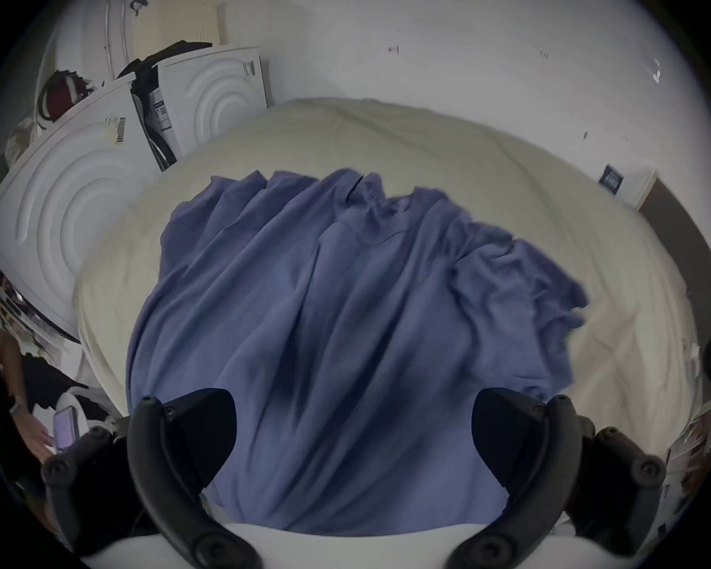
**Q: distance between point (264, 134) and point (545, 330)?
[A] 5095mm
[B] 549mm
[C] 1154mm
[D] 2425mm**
B

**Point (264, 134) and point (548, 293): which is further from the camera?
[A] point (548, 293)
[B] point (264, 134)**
B

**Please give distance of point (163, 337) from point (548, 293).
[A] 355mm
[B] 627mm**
A

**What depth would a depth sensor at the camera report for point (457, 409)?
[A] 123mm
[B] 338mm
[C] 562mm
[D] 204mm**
A

